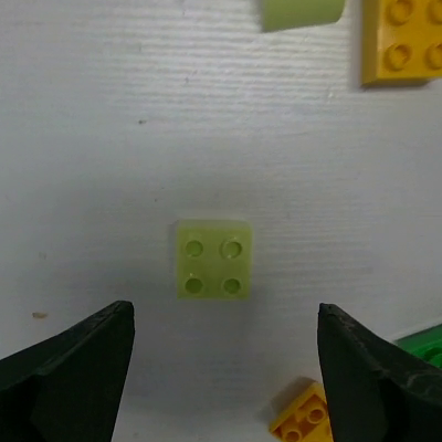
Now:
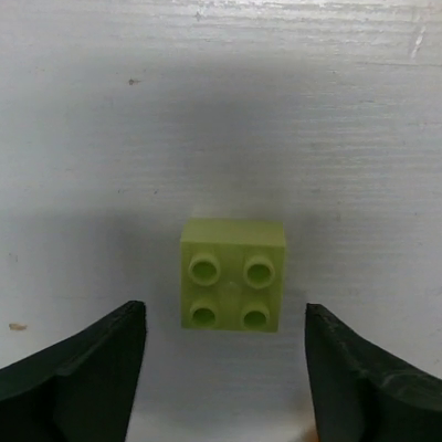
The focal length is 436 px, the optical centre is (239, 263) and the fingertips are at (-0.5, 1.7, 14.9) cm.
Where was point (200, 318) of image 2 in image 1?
[191, 288]
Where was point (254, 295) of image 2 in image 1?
[231, 266]
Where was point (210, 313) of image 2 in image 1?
[199, 282]
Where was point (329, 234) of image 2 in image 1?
[282, 229]
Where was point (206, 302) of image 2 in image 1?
[195, 273]
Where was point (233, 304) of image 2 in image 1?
[216, 275]
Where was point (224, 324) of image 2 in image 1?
[209, 291]
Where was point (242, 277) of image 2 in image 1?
[222, 253]
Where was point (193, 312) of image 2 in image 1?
[186, 282]
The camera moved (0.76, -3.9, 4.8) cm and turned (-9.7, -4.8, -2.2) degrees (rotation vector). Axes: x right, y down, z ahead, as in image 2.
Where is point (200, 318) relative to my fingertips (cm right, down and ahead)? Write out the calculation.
Same point in image 1: (191, 288)
Lens distortion: small
With the camera's turn undone = (191, 288) rotated by (9.7, 4.8, 2.2) degrees = (228, 213)
Disparity in y = 213 - 318 = -105 px
Pixels from centre = 213 - 263 = -50 px
Depth = (focal length · move down - pixels from centre · move ahead) / disparity = (436 · (-3.9) - (-50) · 4.8) / (-105) = (-1700.4 - (-240)) / (-105) = -1460.4 / (-105) = 13.9 cm
Right of the camera = (x - centre x) · depth / focal length = (200 - 239) · 13.9 / 436 = -1.2 cm
Down from the camera = (y - centre y) · depth / focal length = (318 - 263) · 13.9 / 436 = 1.8 cm
Offset = (right, down, depth) - fingertips = (-1.2, 1.8, 13.9) - (-0.5, 1.7, 14.9) = (-0.7, 0.1, -1.0) cm
Would closing now pinch that exact spot? yes
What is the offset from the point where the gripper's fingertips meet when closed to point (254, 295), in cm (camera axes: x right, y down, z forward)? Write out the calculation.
Same point in image 1: (231, 266)
Lens distortion: small
With the camera's turn undone = (231, 266) rotated by (9.7, 4.8, 2.2) degrees = (269, 192)
Disparity in y = 192 - 295 = -103 px
Pixels from centre = 192 - 263 = -71 px
Depth = (focal length · move down - pixels from centre · move ahead) / disparity = (436 · (-3.9) - (-71) · 4.8) / (-103) = (-1700.4 - (-340.8)) / (-103) = -1359.6 / (-103) = 13.2 cm
Right of the camera = (x - centre x) · depth / focal length = (254 - 239) · 13.2 / 436 = 0.5 cm
Down from the camera = (y - centre y) · depth / focal length = (295 - 263) · 13.2 / 436 = 1.0 cm
Offset = (right, down, depth) - fingertips = (0.5, 1.0, 13.2) - (-0.5, 1.7, 14.9) = (1.0, -0.7, -1.7) cm
Would closing now pinch that exact spot? maybe
